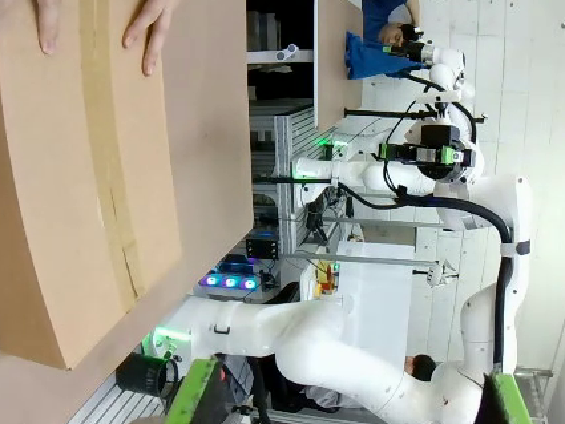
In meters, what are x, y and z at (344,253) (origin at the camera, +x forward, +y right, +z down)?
(2.102, 0.274, 0.180)

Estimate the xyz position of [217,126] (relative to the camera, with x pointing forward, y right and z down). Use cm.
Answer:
(93.3, -12.8, -16.7)

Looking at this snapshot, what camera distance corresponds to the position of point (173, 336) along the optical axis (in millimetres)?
963

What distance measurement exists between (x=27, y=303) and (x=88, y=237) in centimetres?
8.8

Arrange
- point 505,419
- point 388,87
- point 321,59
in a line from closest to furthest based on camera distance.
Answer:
point 505,419, point 321,59, point 388,87

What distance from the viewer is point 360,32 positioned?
2.515 m

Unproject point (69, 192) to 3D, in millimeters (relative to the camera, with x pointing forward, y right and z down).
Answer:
(412, -194, -21)

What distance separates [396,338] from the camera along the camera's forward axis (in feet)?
6.519

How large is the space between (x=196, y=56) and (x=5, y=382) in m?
0.612

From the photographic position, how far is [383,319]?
6.544 ft

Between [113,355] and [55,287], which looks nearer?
[55,287]

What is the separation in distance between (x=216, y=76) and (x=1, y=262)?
0.620 metres

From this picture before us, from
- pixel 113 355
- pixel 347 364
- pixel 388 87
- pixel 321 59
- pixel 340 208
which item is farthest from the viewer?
pixel 388 87

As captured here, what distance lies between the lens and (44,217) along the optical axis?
1.253 ft

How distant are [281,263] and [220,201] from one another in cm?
114.2

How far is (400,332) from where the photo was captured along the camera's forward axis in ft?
6.506

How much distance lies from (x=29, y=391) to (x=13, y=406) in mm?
30

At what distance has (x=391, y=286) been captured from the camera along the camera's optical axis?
1.974 metres

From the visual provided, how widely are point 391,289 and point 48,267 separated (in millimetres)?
1741

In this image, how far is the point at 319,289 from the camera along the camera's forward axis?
82.22 inches

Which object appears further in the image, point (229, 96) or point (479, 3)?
point (479, 3)

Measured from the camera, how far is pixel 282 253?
79.61 inches
